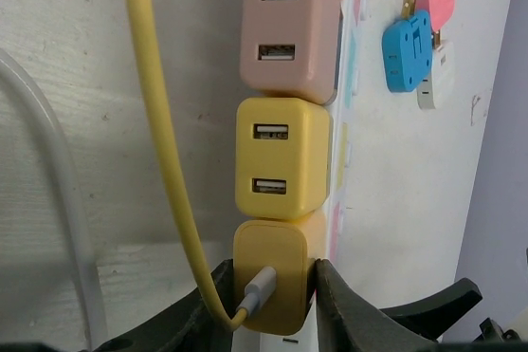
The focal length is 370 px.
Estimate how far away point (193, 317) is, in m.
0.09
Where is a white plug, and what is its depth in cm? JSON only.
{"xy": [436, 87], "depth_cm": 36.5}
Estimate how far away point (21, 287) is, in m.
0.13
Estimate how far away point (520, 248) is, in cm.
61.4
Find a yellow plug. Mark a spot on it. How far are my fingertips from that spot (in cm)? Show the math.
Where the fingertips would meet: pixel (277, 266), depth ≈ 14.8 cm
Yellow plug: pixel (286, 247), depth ≈ 12.6 cm
Forward = object depth − fingertip depth = 12.6 − 14.8 = -2.2 cm
Right of the fingertips ≈ 0.4 cm
Down from the fingertips ≈ -1.0 cm
Straight-line distance = √(forward² + right² + down²) = √((-2.2)² + 0.4² + (-1.0)²) = 2.4 cm
